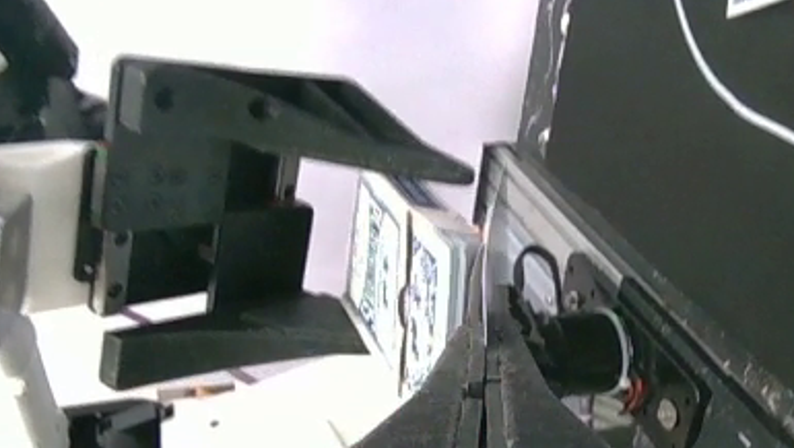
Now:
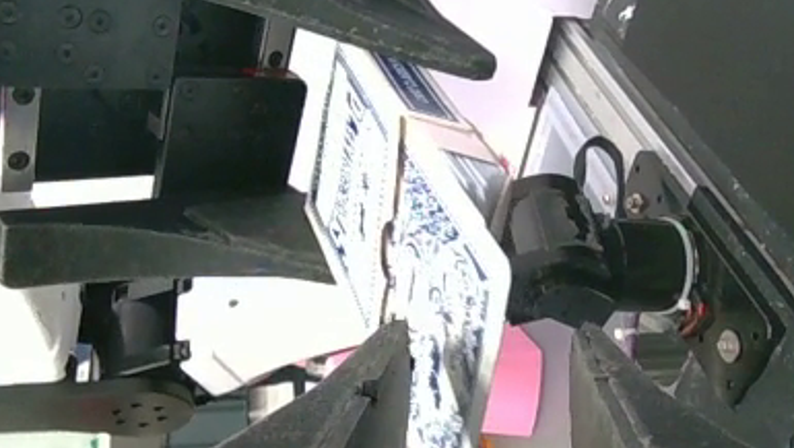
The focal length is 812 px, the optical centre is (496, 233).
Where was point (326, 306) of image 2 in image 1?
[305, 424]
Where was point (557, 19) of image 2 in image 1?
[488, 146]
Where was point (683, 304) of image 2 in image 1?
[624, 383]
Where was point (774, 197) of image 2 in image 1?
[683, 277]
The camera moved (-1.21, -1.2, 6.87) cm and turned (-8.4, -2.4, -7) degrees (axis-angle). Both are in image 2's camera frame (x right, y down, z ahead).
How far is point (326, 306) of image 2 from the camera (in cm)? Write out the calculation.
Match in image 1: (305, 424)
Lens distortion: small
Corrected for the turn = (305, 424) rotated by (8.4, 2.4, 7) degrees = (330, 279)
Parallax in y = 279 − 306 = -27 px
Pixels from centre = 279 − 233 = 46 px
Depth = (focal length × move down − pixels from centre × move ahead) ÷ parallax = (812 × (-1.2) − 46 × 6.87) ÷ (-27) = (-974.4 − 316.02) ÷ (-27) = -1290.42 ÷ (-27) = 47.8 cm
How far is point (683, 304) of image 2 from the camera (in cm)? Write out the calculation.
Match in image 1: (624, 383)
Lens distortion: small
Corrected for the turn = (624, 383) rotated by (8.4, 2.4, 7) degrees = (645, 279)
Parallax in x = 645 − 683 = -38 px
Pixels from centre = 645 − 496 = 149 px
Depth = (focal length × move right − pixels from centre × move ahead) ÷ parallax = (812 × (-1.21) − 149 × 6.87) ÷ (-38) = (-982.52 − 1023.63) ÷ (-38) = -2006.15 ÷ (-38) = 52.8 cm
